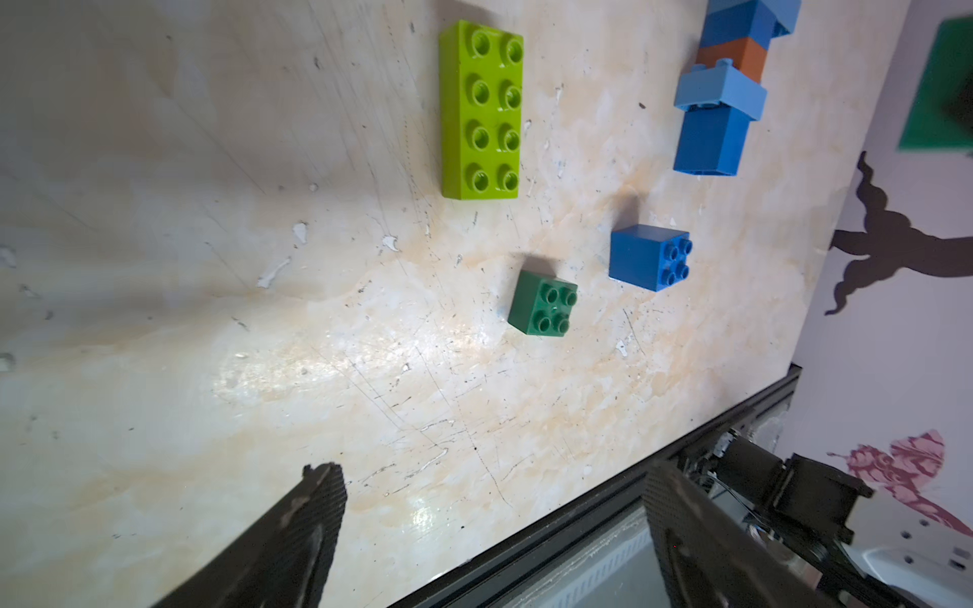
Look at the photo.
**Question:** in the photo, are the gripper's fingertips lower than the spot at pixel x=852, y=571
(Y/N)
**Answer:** N

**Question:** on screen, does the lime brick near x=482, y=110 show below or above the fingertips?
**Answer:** above

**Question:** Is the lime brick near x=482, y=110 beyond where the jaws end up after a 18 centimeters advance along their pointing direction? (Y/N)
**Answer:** N

